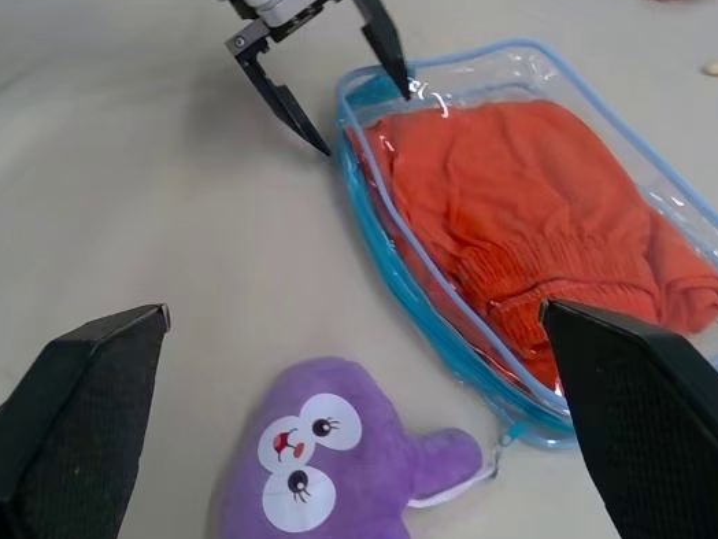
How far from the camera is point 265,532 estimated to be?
0.199 meters

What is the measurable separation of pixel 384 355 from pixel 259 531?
11.1cm

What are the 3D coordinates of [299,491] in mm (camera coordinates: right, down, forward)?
(-23, 86, 207)

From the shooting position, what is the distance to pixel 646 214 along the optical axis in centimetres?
33.2

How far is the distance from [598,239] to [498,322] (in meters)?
0.087

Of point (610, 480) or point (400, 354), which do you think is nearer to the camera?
point (610, 480)

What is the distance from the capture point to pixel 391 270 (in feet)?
0.945

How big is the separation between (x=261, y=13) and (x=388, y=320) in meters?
0.182

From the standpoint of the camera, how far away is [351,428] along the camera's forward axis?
22.4 cm

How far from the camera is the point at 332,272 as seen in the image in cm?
31.7

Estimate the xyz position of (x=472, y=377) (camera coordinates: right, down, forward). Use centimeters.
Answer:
(5.4, 5.2, 26.3)

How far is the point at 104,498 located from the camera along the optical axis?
0.233ft

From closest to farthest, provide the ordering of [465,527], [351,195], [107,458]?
[107,458]
[465,527]
[351,195]

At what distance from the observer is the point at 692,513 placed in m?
0.064

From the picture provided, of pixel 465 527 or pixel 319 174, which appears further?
pixel 319 174

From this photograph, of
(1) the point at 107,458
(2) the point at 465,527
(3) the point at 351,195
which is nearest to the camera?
(1) the point at 107,458

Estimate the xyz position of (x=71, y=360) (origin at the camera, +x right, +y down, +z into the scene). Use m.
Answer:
(-0.038, 0.012, 0.069)

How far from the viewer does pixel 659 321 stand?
0.945 feet

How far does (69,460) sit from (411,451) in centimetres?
17.8

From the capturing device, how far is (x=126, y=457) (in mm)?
79

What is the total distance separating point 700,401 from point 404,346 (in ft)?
0.741

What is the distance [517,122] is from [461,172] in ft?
0.209

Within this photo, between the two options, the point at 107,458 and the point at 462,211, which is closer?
the point at 107,458
